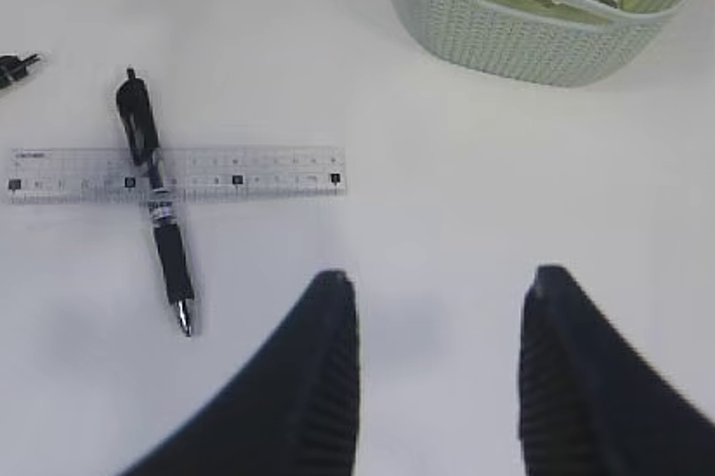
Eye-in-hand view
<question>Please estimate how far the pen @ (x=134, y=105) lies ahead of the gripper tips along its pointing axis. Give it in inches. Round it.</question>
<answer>12 inches along the approach axis.</answer>
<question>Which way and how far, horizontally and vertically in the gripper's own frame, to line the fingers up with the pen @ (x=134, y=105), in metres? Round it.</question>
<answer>Shift 0.15 metres left and 0.10 metres down.</answer>
